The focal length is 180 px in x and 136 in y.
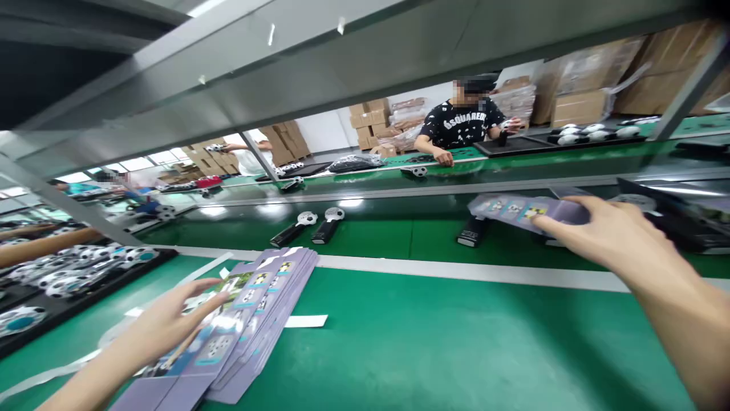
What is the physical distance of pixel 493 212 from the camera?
0.345 metres

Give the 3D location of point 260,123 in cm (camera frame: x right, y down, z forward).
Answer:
(-69.0, -64.7, 110.6)

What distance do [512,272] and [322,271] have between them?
1.178 ft

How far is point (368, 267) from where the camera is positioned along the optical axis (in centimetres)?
36.8

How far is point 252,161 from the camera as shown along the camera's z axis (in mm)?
1811

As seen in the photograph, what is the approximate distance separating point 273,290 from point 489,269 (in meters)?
0.400

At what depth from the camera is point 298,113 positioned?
41.84 inches

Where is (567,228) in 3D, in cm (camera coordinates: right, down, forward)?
(22.6, 3.9, 20.3)

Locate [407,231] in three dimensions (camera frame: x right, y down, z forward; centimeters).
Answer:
(9.7, 10.4, 47.3)

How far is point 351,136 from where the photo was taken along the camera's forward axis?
5.981 metres

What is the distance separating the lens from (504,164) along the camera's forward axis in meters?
1.145

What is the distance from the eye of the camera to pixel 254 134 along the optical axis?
65.38 inches

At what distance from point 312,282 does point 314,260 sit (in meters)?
0.061

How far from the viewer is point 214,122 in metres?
1.210

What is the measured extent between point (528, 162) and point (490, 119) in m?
0.489

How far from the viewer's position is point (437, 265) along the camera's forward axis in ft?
1.106

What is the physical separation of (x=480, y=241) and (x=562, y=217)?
0.189 m
